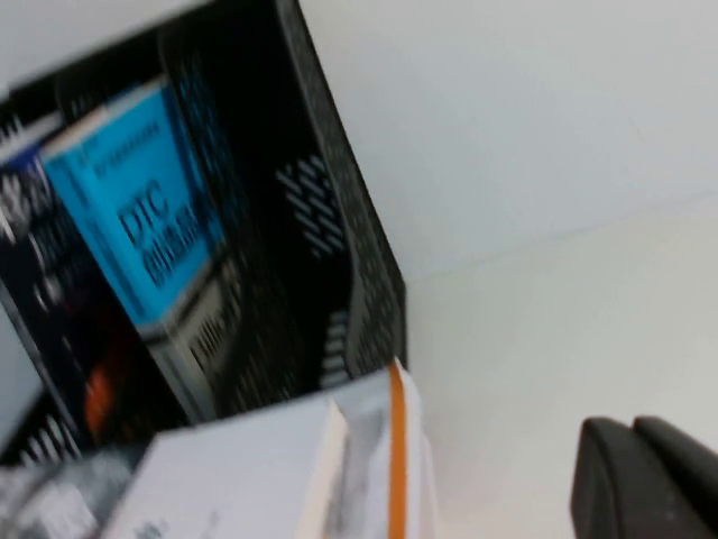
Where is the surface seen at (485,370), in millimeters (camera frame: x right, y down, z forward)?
(90, 60, 477)

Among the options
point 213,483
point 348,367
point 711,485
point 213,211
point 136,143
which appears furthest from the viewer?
point 213,211

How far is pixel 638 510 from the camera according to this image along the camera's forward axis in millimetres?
86

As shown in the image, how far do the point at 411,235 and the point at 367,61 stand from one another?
15.0cm

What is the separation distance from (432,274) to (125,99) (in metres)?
0.29

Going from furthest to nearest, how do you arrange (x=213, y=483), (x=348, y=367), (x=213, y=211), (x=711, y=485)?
1. (x=213, y=211)
2. (x=348, y=367)
3. (x=213, y=483)
4. (x=711, y=485)

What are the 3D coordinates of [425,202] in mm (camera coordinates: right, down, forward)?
(59, -69, 577)

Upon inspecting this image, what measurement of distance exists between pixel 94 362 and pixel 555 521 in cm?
30.3

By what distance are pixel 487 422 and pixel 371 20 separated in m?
0.31

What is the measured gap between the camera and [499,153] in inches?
21.79

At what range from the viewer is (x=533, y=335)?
0.49 m

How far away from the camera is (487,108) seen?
0.54 metres

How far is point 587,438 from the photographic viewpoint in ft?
0.37

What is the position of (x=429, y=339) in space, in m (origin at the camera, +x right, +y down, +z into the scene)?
(0.057, 0.043, 0.531)

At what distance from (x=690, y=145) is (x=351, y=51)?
0.27m

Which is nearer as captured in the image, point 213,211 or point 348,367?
point 348,367

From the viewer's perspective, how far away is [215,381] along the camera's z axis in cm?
45.7

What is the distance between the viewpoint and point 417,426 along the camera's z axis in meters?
0.32

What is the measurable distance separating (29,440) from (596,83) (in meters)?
0.48

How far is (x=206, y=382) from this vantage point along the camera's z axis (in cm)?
44.9

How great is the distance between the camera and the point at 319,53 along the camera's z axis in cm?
53.0

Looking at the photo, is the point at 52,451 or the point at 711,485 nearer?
the point at 711,485

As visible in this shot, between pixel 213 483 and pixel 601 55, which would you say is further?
pixel 601 55
